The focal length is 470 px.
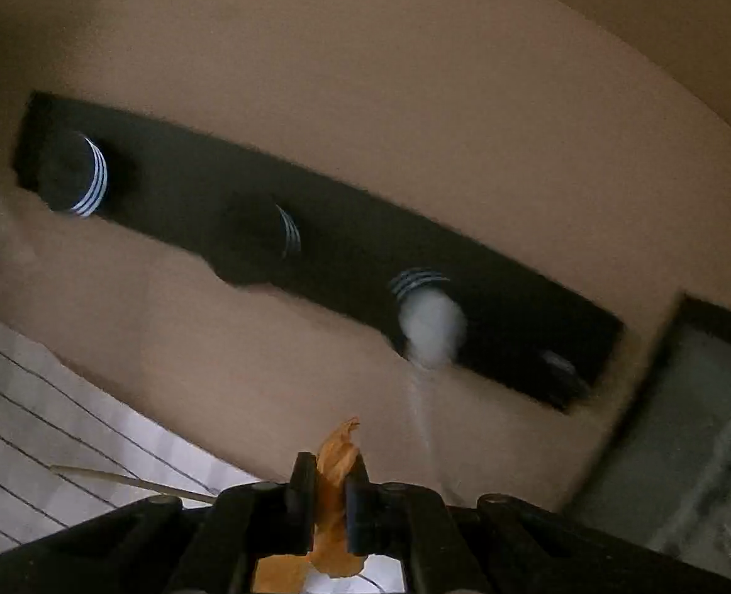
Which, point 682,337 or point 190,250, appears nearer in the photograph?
point 682,337

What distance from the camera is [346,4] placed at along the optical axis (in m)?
0.296

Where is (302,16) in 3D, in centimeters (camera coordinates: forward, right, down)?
(29.8, -4.1, -20.8)

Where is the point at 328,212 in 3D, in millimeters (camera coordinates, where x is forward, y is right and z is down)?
(309, -24, -56)

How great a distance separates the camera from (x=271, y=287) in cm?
32.5

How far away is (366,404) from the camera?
333 millimetres

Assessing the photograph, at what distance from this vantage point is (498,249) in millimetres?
311

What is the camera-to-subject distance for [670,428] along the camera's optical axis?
0.755ft

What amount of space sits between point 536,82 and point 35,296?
0.433m

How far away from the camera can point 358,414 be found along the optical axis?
0.335 metres

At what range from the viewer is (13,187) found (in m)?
0.319

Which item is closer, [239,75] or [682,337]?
[682,337]

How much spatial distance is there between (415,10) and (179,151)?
0.650 ft

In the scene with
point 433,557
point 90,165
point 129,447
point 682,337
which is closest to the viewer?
point 433,557

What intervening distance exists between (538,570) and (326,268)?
26.7 centimetres

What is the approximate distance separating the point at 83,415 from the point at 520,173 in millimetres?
395

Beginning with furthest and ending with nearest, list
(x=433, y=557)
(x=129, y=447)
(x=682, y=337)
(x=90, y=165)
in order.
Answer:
(x=129, y=447) > (x=90, y=165) > (x=682, y=337) > (x=433, y=557)

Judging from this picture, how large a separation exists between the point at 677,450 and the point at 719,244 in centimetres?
18.3

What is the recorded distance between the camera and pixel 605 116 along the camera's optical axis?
298mm

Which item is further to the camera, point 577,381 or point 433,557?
point 577,381

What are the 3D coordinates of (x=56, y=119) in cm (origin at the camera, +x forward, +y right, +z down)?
(30.5, -24.6, -15.6)

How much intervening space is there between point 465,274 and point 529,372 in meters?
0.084

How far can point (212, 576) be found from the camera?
5.6 centimetres
